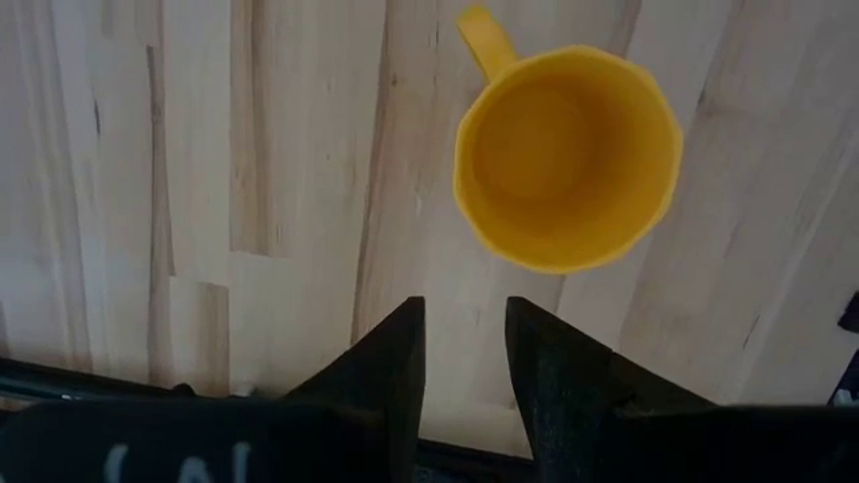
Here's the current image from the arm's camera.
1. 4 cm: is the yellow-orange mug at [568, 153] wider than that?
Yes
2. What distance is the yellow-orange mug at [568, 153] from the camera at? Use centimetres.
25.7
